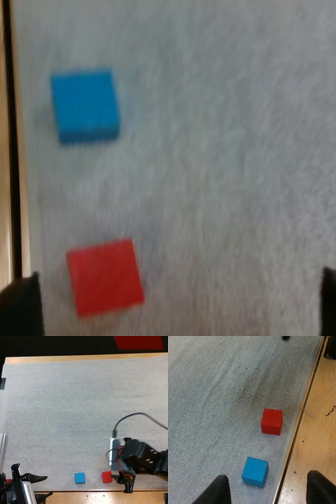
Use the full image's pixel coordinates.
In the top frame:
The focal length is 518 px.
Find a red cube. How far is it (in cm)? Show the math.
Pixel: (104, 276)
Edge pixels: (97, 245), (112, 312)
Apparent span = sqrt((112 - 97)**2 + (312 - 245)**2) = 69 px
Physical span ~ 3.9 cm
Distance = focal length * physical span / apparent span = 518 * 3.9 / 69 = 29.3 cm
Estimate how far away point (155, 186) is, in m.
0.358
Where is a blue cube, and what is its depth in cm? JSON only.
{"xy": [84, 104], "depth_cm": 32.6}
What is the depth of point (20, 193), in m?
0.347
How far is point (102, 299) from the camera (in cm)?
29.8
